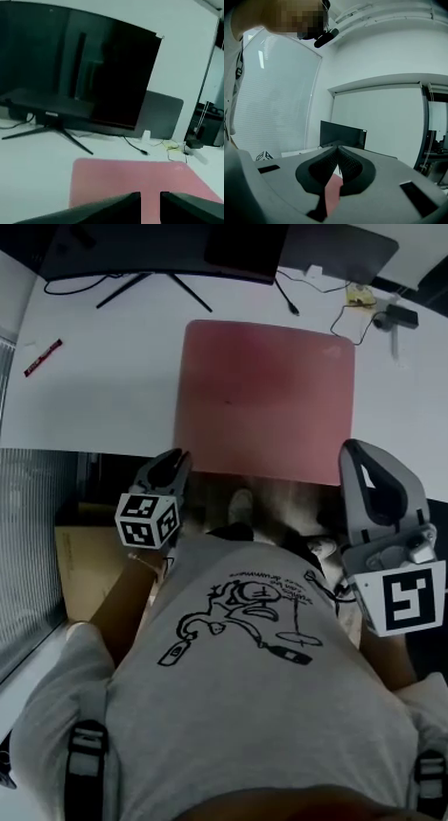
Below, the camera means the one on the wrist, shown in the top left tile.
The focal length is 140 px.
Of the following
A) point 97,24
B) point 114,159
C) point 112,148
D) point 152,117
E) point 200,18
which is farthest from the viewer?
point 200,18

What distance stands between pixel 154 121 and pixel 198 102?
58.8cm

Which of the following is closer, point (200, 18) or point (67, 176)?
point (67, 176)

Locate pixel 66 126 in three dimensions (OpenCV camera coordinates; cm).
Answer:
(-21.3, 6.4, 67.8)

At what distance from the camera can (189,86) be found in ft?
3.066

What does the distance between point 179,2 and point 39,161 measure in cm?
115.1

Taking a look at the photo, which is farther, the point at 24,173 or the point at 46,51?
the point at 46,51

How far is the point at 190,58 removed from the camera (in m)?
0.882

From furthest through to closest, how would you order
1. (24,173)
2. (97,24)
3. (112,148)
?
(112,148) → (97,24) → (24,173)

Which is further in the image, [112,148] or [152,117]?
[152,117]

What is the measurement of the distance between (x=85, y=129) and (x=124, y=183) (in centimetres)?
36.5

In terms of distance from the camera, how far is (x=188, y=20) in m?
0.808

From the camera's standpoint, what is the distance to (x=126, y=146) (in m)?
0.647

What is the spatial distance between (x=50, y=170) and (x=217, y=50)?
147.9 cm

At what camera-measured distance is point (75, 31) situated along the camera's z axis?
0.458 m

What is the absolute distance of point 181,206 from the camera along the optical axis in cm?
6.2

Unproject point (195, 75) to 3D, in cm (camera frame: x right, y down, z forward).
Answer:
(59.6, -27.8, 92.0)

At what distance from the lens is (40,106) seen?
536 mm

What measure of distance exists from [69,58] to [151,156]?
1.633 feet

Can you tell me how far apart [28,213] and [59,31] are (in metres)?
0.513

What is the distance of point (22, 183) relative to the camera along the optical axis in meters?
0.333

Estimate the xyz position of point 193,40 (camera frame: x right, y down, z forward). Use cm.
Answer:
(54.4, -51.8, 84.9)

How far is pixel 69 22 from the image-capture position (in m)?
0.449
